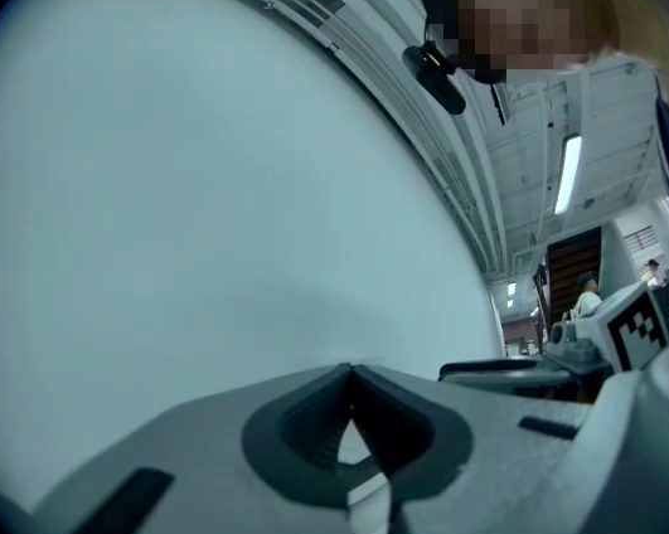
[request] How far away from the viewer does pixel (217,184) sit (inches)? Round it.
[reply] Approx. 8 inches
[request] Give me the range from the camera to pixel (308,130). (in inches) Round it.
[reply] Approx. 15 inches
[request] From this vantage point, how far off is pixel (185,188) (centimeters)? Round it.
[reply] Approx. 18 centimeters
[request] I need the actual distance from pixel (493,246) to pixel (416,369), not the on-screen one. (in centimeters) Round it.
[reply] Approx. 268 centimeters
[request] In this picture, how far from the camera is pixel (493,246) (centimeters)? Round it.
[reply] Approx. 210 centimeters
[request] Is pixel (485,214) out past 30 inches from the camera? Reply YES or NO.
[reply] YES
